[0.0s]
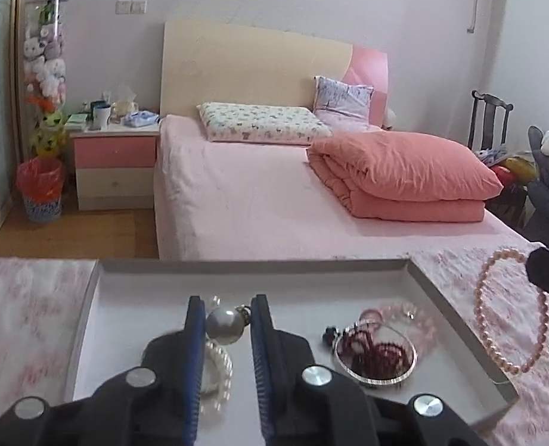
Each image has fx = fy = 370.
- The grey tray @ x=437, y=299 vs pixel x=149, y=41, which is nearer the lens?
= grey tray @ x=437, y=299
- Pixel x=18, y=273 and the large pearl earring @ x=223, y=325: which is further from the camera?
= pixel x=18, y=273
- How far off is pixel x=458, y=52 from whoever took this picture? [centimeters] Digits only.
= 252.8
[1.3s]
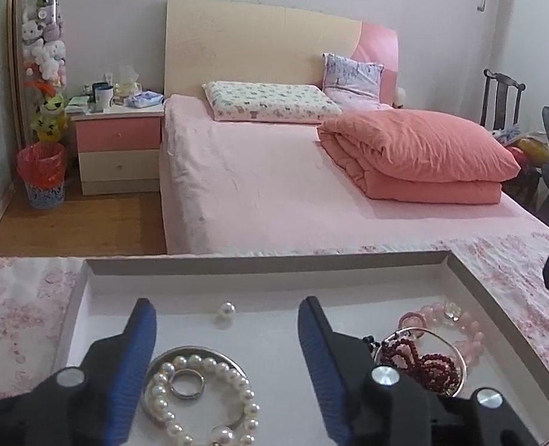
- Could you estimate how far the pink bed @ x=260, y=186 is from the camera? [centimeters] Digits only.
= 115.9
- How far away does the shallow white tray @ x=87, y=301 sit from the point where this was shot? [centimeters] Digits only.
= 23.8
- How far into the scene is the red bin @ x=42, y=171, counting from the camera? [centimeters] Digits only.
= 150.0
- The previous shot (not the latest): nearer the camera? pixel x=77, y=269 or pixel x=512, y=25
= pixel x=77, y=269
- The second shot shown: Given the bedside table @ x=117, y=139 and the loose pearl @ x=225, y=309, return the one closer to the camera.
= loose pearl
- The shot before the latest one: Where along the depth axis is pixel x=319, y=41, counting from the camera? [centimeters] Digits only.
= 209.5
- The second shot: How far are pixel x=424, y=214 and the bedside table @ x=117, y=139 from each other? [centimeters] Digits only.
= 143.6
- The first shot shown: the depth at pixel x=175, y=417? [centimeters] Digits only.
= 6.6
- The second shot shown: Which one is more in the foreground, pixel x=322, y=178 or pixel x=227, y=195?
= pixel x=227, y=195
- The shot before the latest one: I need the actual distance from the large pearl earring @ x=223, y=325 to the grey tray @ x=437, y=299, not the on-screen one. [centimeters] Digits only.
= 29.2
